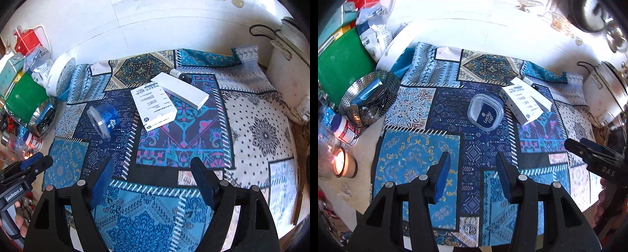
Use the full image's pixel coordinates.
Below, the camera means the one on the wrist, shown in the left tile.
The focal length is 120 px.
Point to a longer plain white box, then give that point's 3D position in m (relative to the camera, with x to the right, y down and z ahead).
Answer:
(183, 91), at (0.076, -0.090, 0.272)

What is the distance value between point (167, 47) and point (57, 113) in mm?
497

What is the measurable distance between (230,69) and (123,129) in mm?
382

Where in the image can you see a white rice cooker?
(288, 77)

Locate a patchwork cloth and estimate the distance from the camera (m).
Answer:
[252,124], 0.208 m

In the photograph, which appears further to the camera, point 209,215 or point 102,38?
point 102,38

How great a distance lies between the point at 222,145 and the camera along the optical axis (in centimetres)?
20.6

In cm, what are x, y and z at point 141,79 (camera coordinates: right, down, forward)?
(-3.2, -15.3, 35.4)

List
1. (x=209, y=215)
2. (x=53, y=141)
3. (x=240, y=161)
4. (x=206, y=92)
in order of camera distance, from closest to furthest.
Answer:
(x=209, y=215) < (x=240, y=161) < (x=206, y=92) < (x=53, y=141)

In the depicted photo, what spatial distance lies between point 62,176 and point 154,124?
295 mm

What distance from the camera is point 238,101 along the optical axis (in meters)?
0.244

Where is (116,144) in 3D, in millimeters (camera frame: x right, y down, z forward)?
(-80, 36, 260)

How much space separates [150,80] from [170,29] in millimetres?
183

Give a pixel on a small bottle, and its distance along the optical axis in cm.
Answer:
[179, 75], 29.4 cm

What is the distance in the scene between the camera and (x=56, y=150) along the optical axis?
0.294m

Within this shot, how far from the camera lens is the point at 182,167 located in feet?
0.677

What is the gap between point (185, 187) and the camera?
0.187 m

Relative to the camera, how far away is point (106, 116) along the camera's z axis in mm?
232

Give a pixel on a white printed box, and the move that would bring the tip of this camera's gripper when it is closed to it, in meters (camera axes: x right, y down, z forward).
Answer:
(154,106), offset (0.004, -0.083, 0.118)

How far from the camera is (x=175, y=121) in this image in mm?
256

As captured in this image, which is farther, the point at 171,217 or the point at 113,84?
the point at 113,84

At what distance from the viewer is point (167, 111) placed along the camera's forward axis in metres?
0.234
